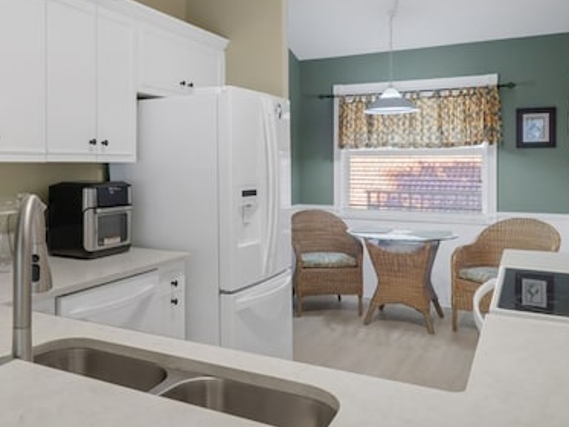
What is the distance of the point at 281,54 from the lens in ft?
11.5

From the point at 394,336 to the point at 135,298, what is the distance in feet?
8.49

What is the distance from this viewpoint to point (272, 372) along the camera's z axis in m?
1.12

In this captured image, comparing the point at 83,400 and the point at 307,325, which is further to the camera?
the point at 307,325

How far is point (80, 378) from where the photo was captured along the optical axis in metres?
0.74

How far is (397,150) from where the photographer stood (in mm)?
5474

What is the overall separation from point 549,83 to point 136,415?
5.15m

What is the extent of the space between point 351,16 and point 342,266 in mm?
2188

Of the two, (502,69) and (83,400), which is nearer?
(83,400)

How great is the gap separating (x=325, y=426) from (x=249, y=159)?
190 centimetres

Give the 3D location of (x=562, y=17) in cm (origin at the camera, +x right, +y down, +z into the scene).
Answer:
(225, -162, 461)

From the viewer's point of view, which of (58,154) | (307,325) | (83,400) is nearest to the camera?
(83,400)

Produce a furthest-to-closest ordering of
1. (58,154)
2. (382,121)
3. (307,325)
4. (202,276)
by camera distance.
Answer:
1. (382,121)
2. (307,325)
3. (202,276)
4. (58,154)

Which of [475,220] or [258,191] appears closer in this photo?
[258,191]

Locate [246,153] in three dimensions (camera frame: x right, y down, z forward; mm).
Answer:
(-206, -320, 2809)

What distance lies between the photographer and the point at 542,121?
16.3 ft

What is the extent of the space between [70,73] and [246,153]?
0.96 m

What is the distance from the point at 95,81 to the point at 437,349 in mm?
3017

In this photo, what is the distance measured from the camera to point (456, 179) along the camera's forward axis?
531 cm

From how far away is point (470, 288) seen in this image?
442cm

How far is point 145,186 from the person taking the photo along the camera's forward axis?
288 cm

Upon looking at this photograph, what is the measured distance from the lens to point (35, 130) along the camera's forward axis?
7.26 ft

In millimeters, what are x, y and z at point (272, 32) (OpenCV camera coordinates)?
(-85, -1196, 3492)
